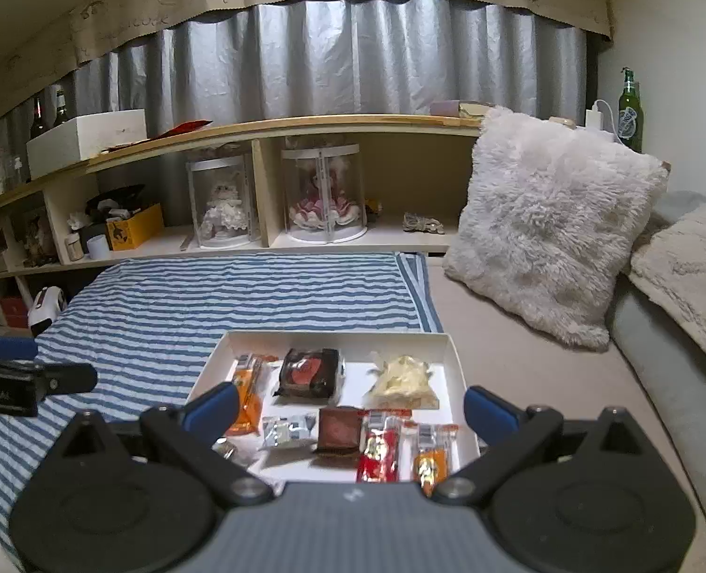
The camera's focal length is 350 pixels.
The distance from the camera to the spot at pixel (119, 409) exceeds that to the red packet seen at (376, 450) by 6.3 centimetres.
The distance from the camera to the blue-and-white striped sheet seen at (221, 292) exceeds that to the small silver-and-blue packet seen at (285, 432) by 28.6 centimetres.
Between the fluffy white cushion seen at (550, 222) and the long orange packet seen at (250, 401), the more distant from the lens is the fluffy white cushion.
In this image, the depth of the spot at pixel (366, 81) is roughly 88.6 centimetres.
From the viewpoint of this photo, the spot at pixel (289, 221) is 86.5 centimetres away.
